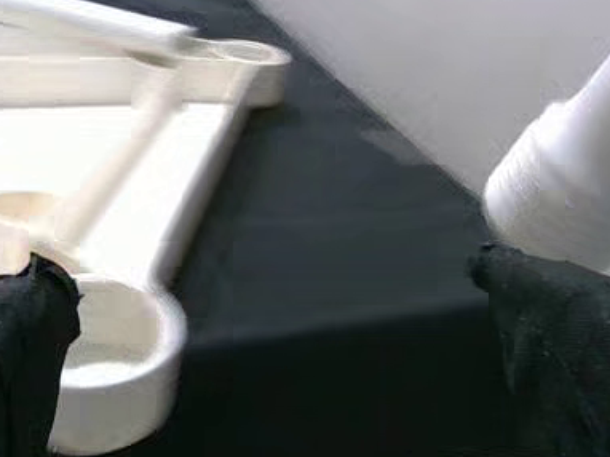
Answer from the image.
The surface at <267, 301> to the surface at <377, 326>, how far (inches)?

2.3 inches.

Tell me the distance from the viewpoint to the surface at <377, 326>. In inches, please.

13.2 inches.

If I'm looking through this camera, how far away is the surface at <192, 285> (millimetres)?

321 millimetres.

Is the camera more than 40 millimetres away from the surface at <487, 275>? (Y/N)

Y.

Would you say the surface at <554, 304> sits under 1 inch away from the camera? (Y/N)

N.

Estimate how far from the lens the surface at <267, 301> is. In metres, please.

0.326 metres.

